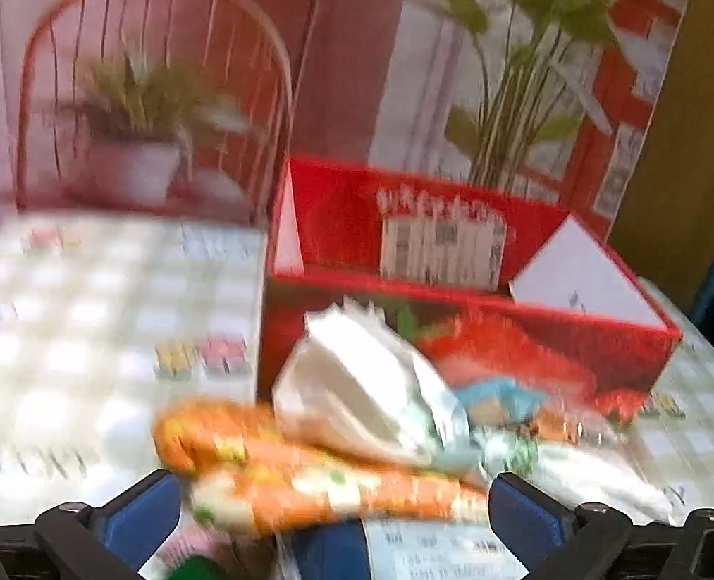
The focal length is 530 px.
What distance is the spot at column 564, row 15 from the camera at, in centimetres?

60.3

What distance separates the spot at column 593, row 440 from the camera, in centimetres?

29.8

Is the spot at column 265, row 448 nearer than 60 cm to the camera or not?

Yep

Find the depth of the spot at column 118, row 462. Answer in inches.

12.5

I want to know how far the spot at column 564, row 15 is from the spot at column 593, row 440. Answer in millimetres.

574

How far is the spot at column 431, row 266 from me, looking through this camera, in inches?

22.0

